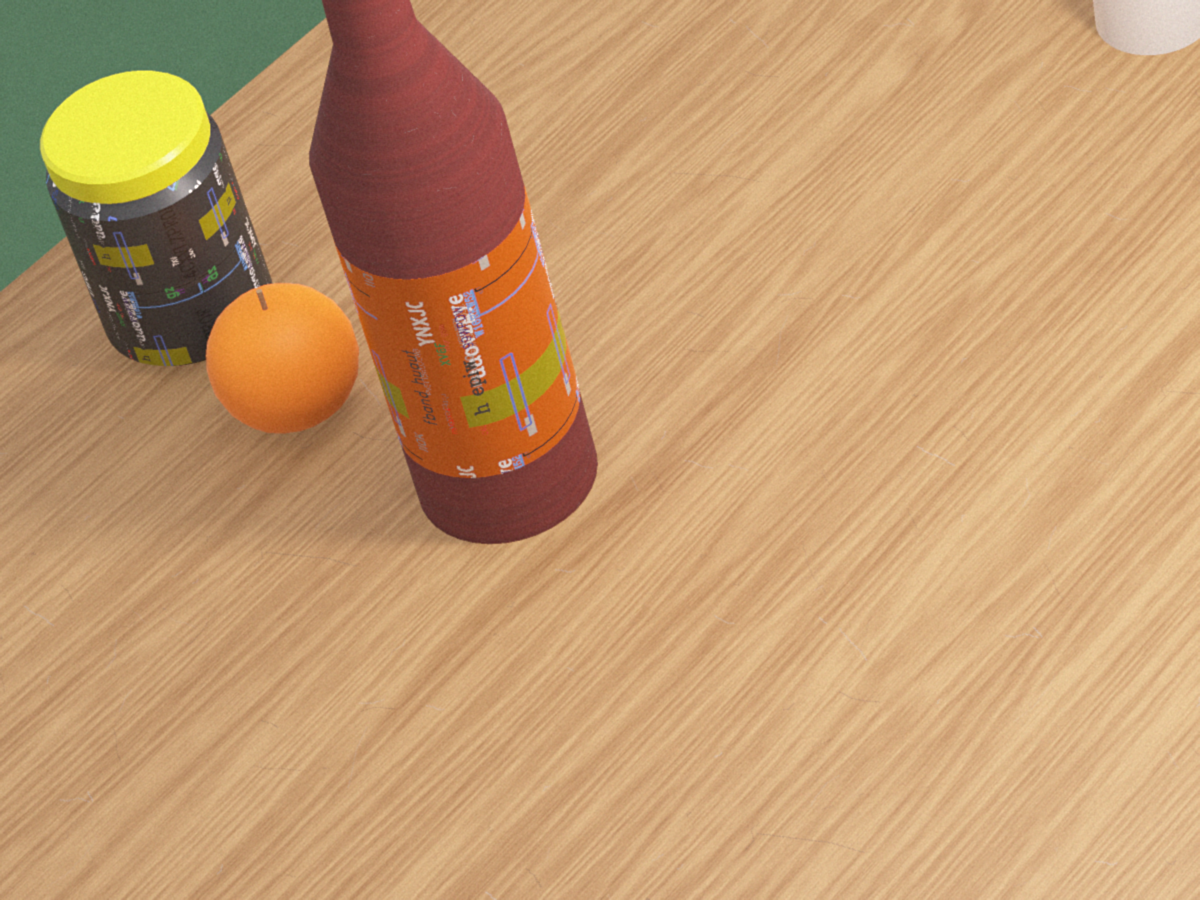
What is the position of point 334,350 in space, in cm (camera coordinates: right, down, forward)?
(-11.0, -4.1, 144.4)

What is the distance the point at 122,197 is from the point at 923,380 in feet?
1.117

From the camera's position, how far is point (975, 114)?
1535mm

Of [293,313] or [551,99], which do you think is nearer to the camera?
[293,313]

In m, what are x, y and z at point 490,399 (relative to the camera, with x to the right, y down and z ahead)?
(-0.043, -0.020, 1.351)

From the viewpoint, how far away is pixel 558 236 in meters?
1.530

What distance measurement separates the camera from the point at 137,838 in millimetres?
1337

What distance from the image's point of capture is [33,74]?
124.80 inches

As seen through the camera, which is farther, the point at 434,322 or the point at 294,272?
the point at 294,272

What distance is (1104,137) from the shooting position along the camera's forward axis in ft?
4.951

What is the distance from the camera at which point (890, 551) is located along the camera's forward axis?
136.7cm

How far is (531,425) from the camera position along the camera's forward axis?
4.493 ft

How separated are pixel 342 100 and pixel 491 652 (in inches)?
9.31

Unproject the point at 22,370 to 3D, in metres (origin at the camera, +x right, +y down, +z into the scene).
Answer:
(-0.255, -0.035, 1.535)

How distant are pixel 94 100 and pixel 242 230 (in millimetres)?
83

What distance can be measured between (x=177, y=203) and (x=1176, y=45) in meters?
0.447

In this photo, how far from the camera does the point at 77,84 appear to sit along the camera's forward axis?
3148 mm

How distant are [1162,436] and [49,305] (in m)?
0.508

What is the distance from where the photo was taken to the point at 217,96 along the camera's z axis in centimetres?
309.8

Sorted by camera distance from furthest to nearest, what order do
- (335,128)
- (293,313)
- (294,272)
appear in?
(294,272), (293,313), (335,128)

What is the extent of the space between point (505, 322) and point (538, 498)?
95 mm

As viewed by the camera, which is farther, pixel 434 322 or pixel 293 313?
pixel 293 313

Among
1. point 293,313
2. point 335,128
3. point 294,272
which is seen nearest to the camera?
point 335,128
